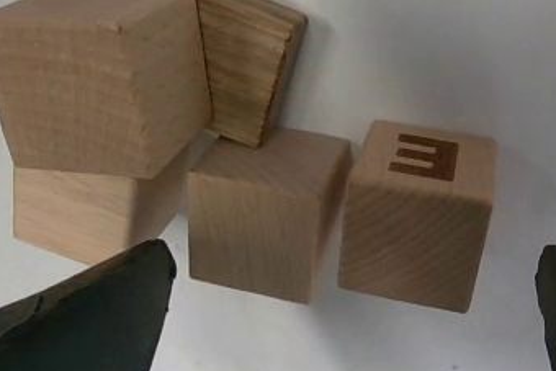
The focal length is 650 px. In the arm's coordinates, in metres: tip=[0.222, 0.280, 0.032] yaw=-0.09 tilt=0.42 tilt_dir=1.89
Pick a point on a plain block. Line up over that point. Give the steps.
Plain block: pixel (267, 214)
Going straight down, the gripper lands at: (351, 257)
Offset right in the image: about -0.016 m
Offset up in the image: about 0.014 m
Image right, in the arm's axes = (cos(yaw), sin(yaw)) = (cos(-0.09), sin(-0.09)) = (0.996, -0.090)
Image up, in the arm's axes = (-sin(yaw), cos(yaw)) = (0.090, 0.996)
Move = offset right * image right + offset up * image up = -0.016 * (0.996, -0.090) + 0.014 * (0.090, 0.996) = (-0.015, 0.015) m
New position = tip + move = (0.222, 0.280) + (-0.015, 0.015) = (0.207, 0.295) m
Length of the move = sqrt((-0.015)^2 + 0.015^2) = 0.021 m
Lined up before moving (within 0.02 m)? 0.021 >= 0.02, so no
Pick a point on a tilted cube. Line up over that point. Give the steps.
Tilted cube: pixel (92, 79)
Going straight down, the gripper lands at: (351, 257)
Offset right in the image: about -0.040 m
Offset up in the image: about 0.049 m
Image right, in the arm's axes = (cos(yaw), sin(yaw)) = (cos(-0.09), sin(-0.09)) = (0.996, -0.090)
Image up, in the arm's axes = (-sin(yaw), cos(yaw)) = (0.090, 0.996)
Move = offset right * image right + offset up * image up = -0.040 * (0.996, -0.090) + 0.049 * (0.090, 0.996) = (-0.035, 0.052) m
New position = tip + move = (0.222, 0.280) + (-0.035, 0.052) = (0.187, 0.332) m
Length of the move = sqrt((-0.035)^2 + 0.052^2) = 0.063 m
Lined up before moving (within 0.02 m)? 0.063 >= 0.02, so no
